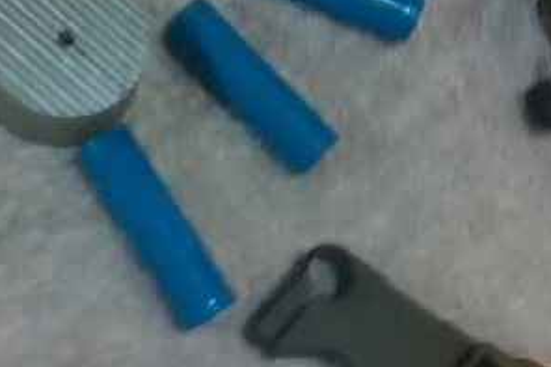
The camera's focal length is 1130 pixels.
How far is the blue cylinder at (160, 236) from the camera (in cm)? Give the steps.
Actual span ~ 6.4 cm
Endpoints: (98, 136), (212, 318)
Apparent span = sqrt((212 - 98)**2 + (318 - 136)**2) = 215 px
Depth = focal length * actual span / apparent span = 1130 * 6.4 / 215 = 33.6 cm
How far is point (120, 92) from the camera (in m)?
0.332
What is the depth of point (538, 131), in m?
0.395
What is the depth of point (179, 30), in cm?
36.0
